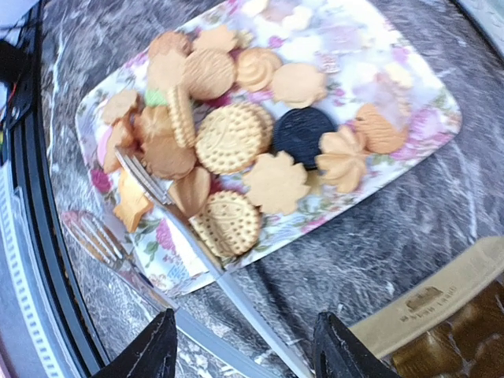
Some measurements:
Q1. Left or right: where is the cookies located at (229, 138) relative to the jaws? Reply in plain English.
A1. To grasp the cookies located at (229, 138), the jaws have to slide left.

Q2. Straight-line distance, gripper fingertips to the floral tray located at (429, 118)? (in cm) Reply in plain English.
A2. Straight-line range from the fingertips to the floral tray located at (429, 118): 19.5 cm.

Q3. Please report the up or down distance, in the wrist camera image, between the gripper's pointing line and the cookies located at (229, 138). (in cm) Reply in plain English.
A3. The vertical component of the cookies located at (229, 138)'s offset from the gripper axis, in the wrist image, is 4.1 cm up.

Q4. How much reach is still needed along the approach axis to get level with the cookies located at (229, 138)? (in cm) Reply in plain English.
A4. The along-axis distance from the fingertips to the cookies located at (229, 138) works out to 11.4 cm.

